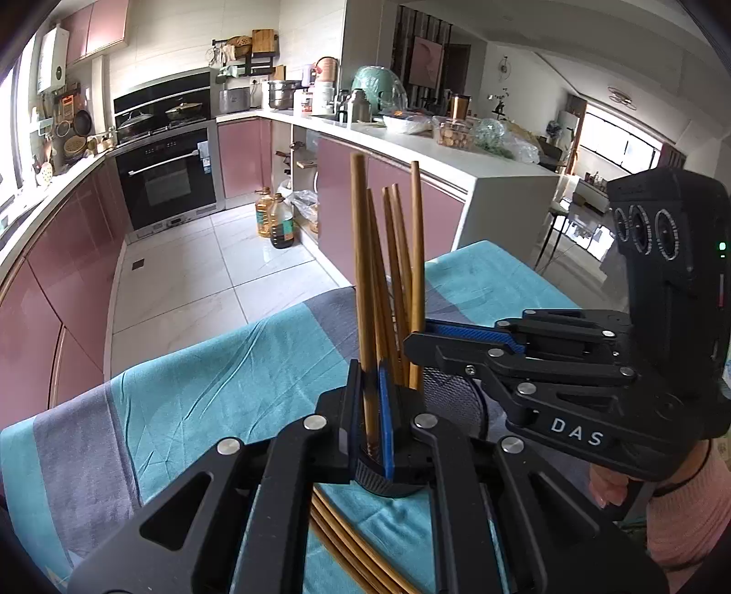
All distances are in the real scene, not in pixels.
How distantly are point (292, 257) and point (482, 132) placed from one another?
1227 millimetres

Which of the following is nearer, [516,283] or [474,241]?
[516,283]

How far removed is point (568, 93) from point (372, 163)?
644.0 centimetres

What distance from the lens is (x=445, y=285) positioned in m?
0.39

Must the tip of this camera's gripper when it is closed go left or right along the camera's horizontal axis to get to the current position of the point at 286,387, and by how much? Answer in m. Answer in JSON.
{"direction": "left", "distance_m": 0.078}

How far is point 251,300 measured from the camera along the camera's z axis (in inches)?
52.45

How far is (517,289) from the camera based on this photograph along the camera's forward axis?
1.300 feet

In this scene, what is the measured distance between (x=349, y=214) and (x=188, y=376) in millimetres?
977

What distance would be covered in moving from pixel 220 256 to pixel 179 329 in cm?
60.1

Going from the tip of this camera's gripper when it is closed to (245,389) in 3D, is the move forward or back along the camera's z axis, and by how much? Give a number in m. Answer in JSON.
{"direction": "forward", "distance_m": 0.113}

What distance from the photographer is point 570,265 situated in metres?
2.39

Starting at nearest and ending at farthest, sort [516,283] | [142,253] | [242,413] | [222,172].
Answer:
[242,413] < [516,283] < [142,253] < [222,172]

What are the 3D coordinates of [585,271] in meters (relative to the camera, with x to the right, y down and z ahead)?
(2.346, -0.267, 2.372)

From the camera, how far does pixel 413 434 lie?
0.08 meters

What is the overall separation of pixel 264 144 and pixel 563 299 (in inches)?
84.59

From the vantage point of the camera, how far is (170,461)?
0.564ft

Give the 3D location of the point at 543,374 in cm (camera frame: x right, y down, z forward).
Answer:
(7.0, 3.2, 9.4)

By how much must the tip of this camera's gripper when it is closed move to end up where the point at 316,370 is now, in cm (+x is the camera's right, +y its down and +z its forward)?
(-5.1, 3.9, 13.8)

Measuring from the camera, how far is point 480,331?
0.14 meters

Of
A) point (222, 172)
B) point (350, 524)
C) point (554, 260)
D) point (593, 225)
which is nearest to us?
point (350, 524)

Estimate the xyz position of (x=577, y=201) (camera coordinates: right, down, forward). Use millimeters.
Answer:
(3344, -1515, 3405)

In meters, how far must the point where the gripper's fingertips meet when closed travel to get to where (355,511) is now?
0.14

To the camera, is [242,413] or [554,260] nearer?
[242,413]

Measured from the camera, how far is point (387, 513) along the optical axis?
17.4 centimetres

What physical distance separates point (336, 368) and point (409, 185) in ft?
2.07

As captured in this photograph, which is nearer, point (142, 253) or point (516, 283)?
point (516, 283)

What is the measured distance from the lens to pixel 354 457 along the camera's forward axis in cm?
7.0
